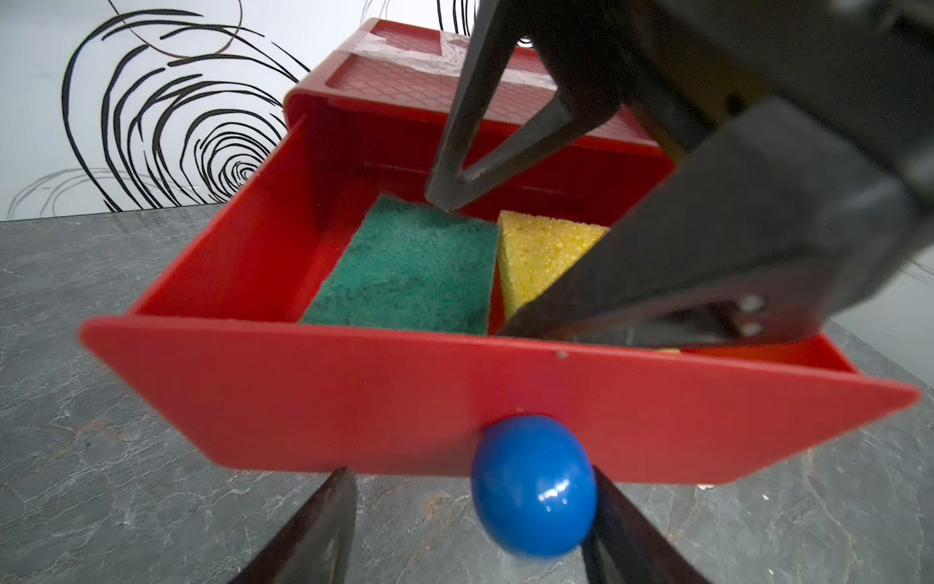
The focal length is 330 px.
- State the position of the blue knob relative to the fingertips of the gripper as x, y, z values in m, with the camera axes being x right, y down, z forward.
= 0.015, -0.012, -0.024
